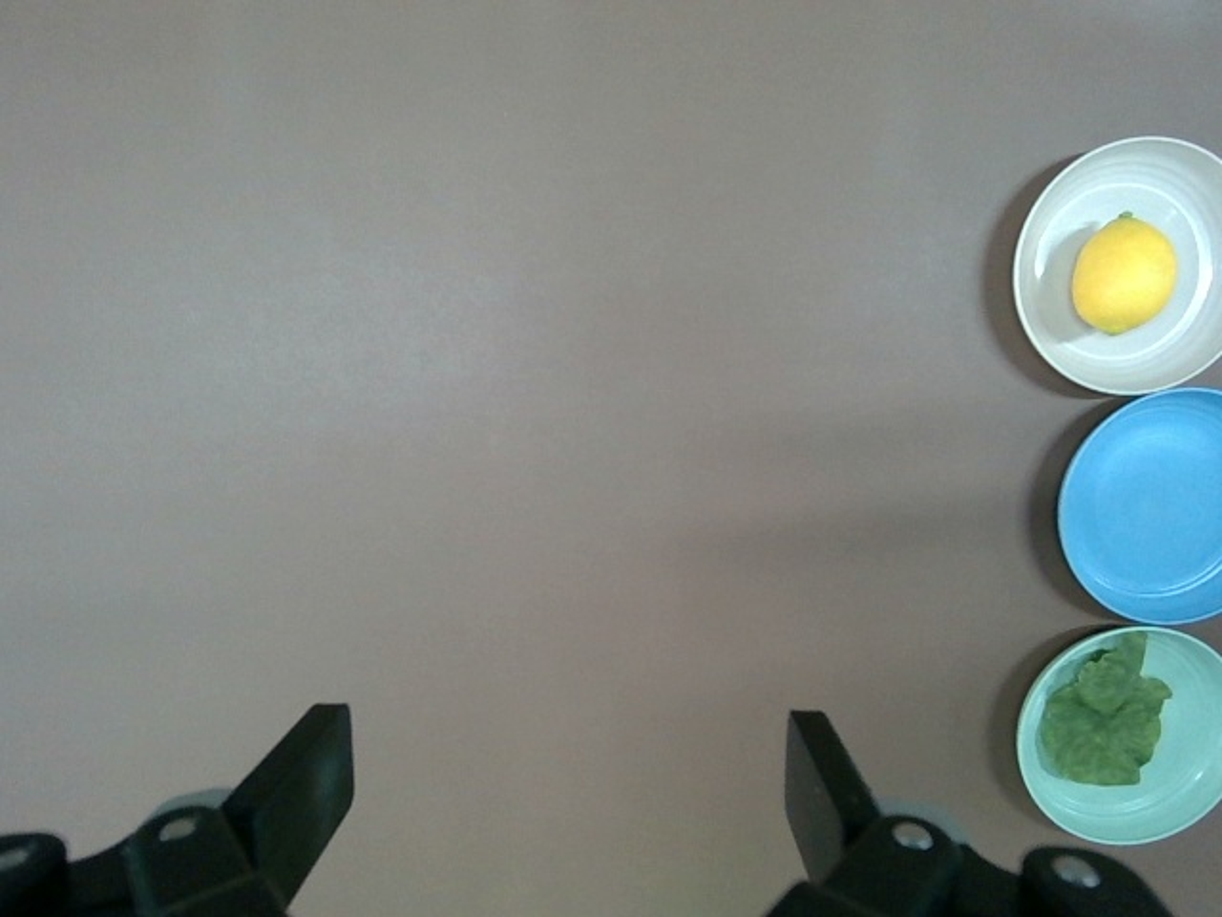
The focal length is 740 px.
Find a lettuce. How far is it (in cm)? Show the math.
Pixel: (1104, 719)
Opposite edges: (1088, 783), (1120, 642)
Size in the image = √((1120 − 1088)² + (783 − 642)²) = 145 px
Actual size ≈ 13.1 cm
Depth = focal length × actual size / size in the image = 740 × 13.1 / 145 = 66.9 cm
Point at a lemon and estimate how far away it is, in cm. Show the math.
Pixel: (1121, 274)
Opposite edges: (1087, 241), (1158, 313)
Size in the image = √((1158 − 1087)² + (313 − 241)²) = 101 px
Actual size ≈ 7.4 cm
Depth = focal length × actual size / size in the image = 740 × 7.4 / 101 = 54.2 cm
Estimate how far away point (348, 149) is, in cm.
58.1
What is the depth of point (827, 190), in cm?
59.0
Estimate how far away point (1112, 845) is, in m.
0.67
